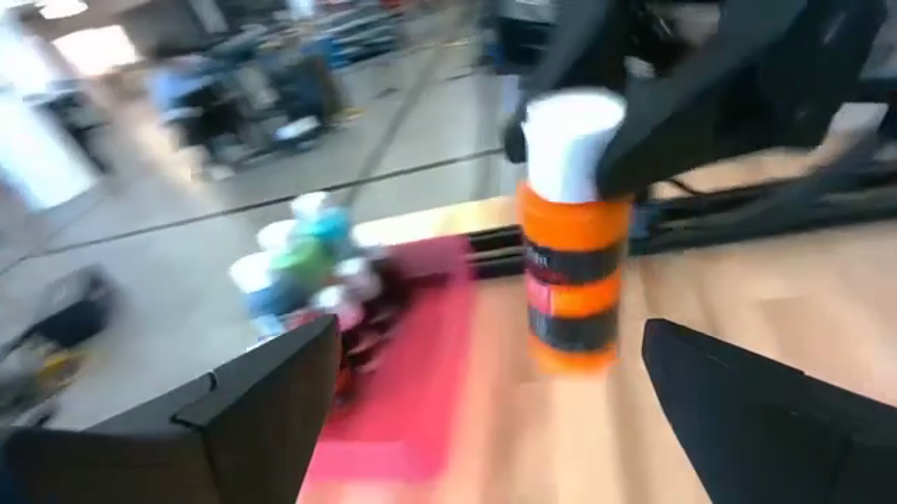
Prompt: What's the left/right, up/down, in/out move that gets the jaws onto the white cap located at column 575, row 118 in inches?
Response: right by 0.8; up by 1.9; forward by 0.9

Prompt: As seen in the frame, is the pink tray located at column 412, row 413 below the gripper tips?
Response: yes

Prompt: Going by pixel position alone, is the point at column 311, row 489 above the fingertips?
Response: no

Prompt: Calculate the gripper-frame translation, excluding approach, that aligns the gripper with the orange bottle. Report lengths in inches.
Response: right by 0.9; up by 0.8

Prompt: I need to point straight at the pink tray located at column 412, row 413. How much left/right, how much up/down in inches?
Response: left by 1.9; down by 8.8

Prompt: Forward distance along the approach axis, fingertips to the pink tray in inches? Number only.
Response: 9.7

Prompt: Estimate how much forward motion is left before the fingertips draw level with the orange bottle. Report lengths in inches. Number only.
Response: 0.9

